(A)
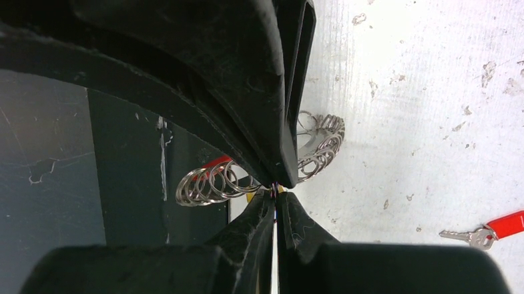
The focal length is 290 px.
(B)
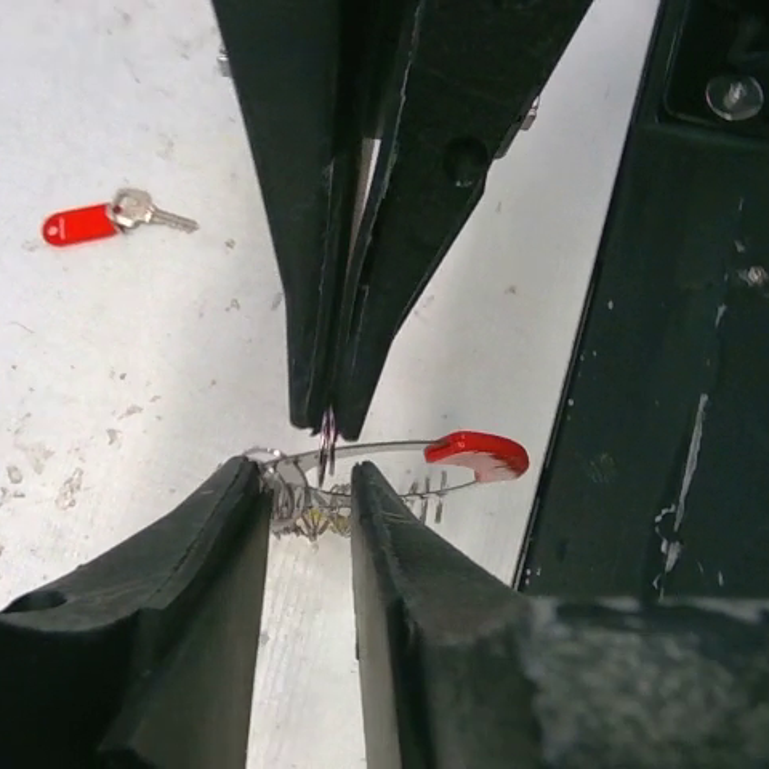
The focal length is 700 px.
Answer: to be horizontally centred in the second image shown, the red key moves right.
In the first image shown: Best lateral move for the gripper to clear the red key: left.
